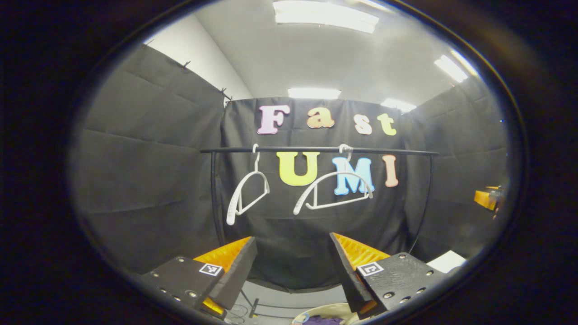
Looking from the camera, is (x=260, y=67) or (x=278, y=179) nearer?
(x=278, y=179)

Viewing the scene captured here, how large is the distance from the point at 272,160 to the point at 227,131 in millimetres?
519

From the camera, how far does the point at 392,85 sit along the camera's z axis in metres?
1.803

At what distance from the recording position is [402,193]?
1002 millimetres

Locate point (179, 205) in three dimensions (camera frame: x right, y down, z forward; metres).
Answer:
(-0.715, 0.309, 0.705)

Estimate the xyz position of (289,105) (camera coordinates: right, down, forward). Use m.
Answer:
(0.000, -0.636, 1.275)

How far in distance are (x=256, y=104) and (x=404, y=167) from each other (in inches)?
62.33

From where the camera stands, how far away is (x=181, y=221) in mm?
682

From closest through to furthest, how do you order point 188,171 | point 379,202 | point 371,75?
point 188,171 < point 379,202 < point 371,75

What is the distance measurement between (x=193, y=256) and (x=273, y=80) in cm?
297.8

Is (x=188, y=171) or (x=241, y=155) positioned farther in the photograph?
(x=241, y=155)

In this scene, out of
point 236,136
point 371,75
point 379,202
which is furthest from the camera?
point 371,75

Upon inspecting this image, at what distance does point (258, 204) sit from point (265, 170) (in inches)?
12.20

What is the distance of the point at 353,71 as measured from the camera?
1761mm

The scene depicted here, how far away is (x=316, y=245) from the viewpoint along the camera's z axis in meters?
0.947

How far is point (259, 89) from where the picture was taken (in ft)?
8.060

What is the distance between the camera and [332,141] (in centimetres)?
117.8

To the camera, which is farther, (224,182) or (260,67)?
(260,67)

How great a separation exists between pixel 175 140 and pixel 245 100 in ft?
2.811

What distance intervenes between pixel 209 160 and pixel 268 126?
0.597m

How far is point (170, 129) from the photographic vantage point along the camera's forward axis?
67.2cm

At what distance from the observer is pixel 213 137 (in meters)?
1.114

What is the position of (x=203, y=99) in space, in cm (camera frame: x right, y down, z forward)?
(-74.8, -63.7, 98.4)
